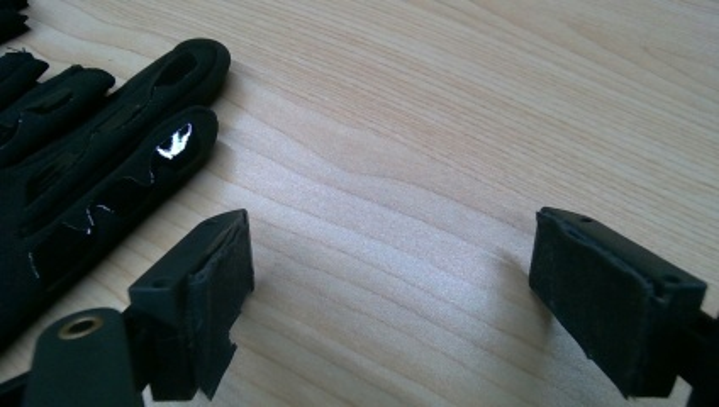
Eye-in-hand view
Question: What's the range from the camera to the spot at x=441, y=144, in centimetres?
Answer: Estimated at 12.8 cm.

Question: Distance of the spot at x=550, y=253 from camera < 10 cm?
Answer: yes

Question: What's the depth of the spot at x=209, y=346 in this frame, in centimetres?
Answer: Roughly 6.4 cm.

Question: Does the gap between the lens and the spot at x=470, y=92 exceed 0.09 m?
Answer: yes

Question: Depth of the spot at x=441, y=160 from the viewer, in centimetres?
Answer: Somewhere near 12.5 cm.

